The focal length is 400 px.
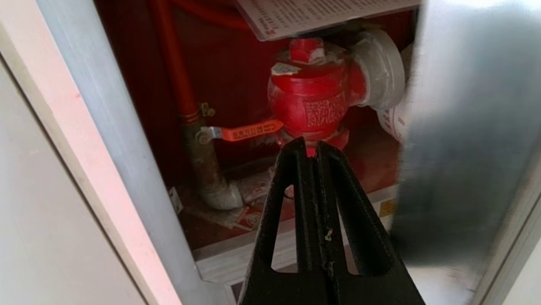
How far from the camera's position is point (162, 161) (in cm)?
60.7

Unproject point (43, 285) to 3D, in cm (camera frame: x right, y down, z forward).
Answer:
(-43.5, 25.4, 77.3)

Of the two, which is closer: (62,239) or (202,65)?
(202,65)

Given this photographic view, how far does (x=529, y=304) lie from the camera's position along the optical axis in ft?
3.029

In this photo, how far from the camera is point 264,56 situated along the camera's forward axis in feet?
1.864

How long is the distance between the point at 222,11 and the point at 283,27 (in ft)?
0.432

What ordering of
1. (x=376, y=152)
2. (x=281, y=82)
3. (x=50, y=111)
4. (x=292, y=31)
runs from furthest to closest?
(x=376, y=152)
(x=50, y=111)
(x=281, y=82)
(x=292, y=31)

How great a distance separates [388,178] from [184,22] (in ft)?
1.185

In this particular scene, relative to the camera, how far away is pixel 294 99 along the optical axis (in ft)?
1.609

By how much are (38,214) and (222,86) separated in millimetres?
385

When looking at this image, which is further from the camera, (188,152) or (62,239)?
(62,239)

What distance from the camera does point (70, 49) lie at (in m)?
0.316

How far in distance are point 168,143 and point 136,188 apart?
0.182 metres

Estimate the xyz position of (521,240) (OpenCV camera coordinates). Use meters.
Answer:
(0.509, 0.177, 0.804)

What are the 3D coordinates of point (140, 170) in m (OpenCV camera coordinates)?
(-0.130, 0.018, 0.407)

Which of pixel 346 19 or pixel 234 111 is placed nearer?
pixel 346 19

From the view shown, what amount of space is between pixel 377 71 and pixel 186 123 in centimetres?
24.5

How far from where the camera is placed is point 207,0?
50.3 centimetres

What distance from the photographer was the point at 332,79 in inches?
18.93

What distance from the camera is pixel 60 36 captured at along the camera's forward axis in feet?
1.010

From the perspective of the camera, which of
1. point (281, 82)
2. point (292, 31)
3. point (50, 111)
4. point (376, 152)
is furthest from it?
point (376, 152)

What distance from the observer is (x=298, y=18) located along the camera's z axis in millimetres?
422

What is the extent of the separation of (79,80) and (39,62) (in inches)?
8.43
